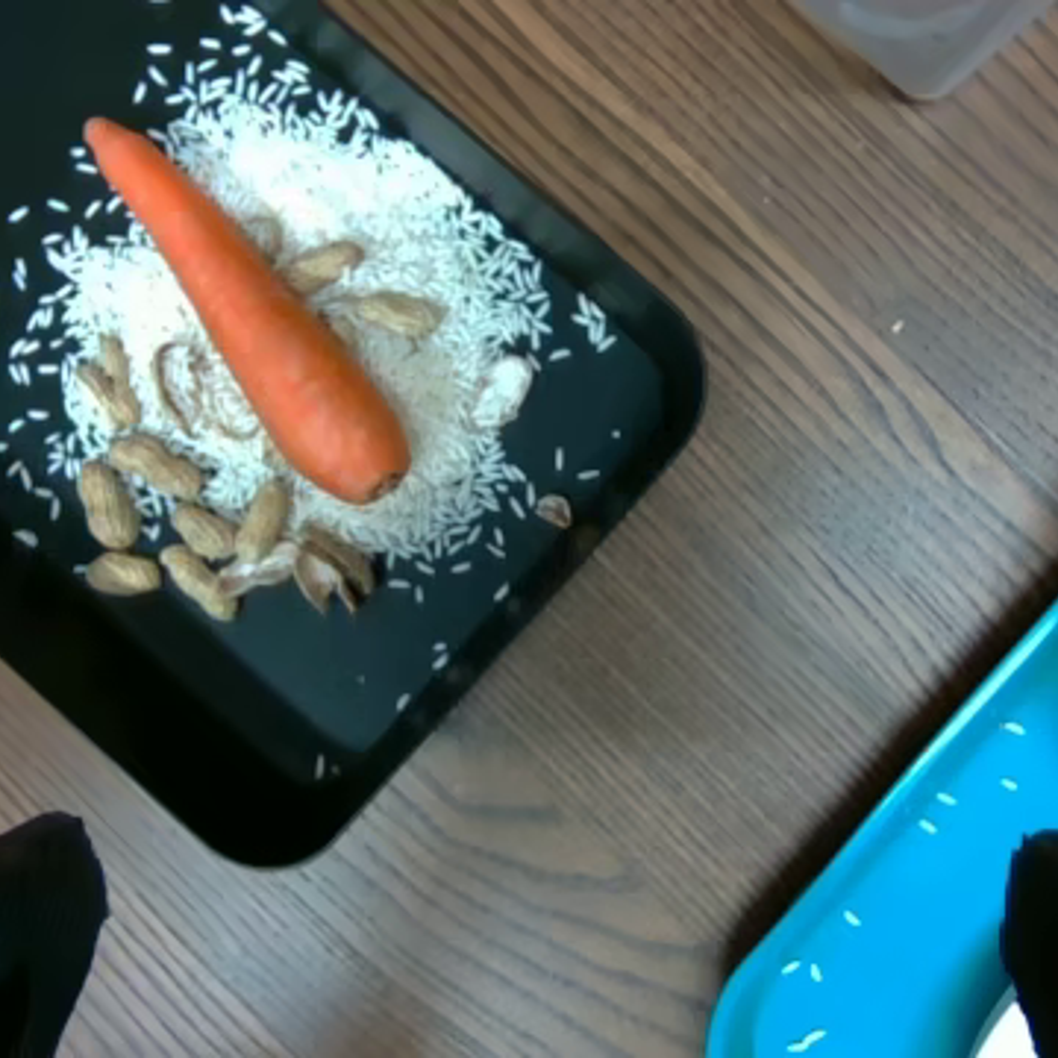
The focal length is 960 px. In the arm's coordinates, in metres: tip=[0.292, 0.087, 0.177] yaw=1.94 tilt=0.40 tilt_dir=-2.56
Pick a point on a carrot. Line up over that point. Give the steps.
Carrot: at (327, 415)
Going straight down, the gripper lands at: (608, 607)
Error right in the image ≈ -0.069 m
Error up in the image ≈ 0.054 m
Image right, in the arm's axes = (cos(yaw), sin(yaw)) = (cos(1.94), sin(1.94)) = (-0.361, 0.933)
Image up, in the arm's axes = (-sin(yaw), cos(yaw)) = (-0.933, -0.361)
Move = error right · image right + error up · image up = -0.069 · (-0.361, 0.933) + 0.054 · (-0.933, -0.361) = (-0.025, -0.084) m
Target = tip + move = (0.292, 0.087) + (-0.025, -0.084) = (0.267, 0.003) m
Length of the move = √((-0.025)² + (-0.084)²) = 0.088 m
Lined up already (within 0.02 m)? 0.088 ≥ 0.02, so no
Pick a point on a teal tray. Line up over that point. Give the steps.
Teal tray: at (868, 980)
Going straight down, the gripper lands at: (608, 607)
Error right in the image ≈ 0.078 m
Error up in the image ≈ -0.107 m
Image right, in the arm's axes = (cos(yaw), sin(yaw)) = (cos(1.94), sin(1.94)) = (-0.361, 0.933)
Image up, in the arm's axes = (-sin(yaw), cos(yaw)) = (-0.933, -0.361)
Move = error right · image right + error up · image up = 0.078 · (-0.361, 0.933) + (-0.107) · (-0.933, -0.361) = (0.072, 0.111) m
Target = tip + move = (0.292, 0.087) + (0.072, 0.111) = (0.364, 0.198) m
Length of the move = √(0.072² + 0.111²) = 0.132 m
Lined up already (within 0.02 m)? 0.132 ≥ 0.02, so no
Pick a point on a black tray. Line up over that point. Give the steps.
Black tray: at (216, 706)
Going straight down, the gripper lands at: (608, 607)
Error right in the image ≈ -0.119 m
Error up in the image ≈ -0.032 m
Image right, in the arm's axes = (cos(yaw), sin(yaw)) = (cos(1.94), sin(1.94)) = (-0.361, 0.933)
Image up, in the arm's axes = (-sin(yaw), cos(yaw)) = (-0.933, -0.361)
Move = error right · image right + error up · image up = -0.119 · (-0.361, 0.933) + (-0.032) · (-0.933, -0.361) = (0.073, -0.099) m
Target = tip + move = (0.292, 0.087) + (0.073, -0.099) = (0.365, -0.012) m
Length of the move = √(0.073² + (-0.099)²) = 0.123 m
Lined up already (within 0.02 m)? 0.123 ≥ 0.02, so no
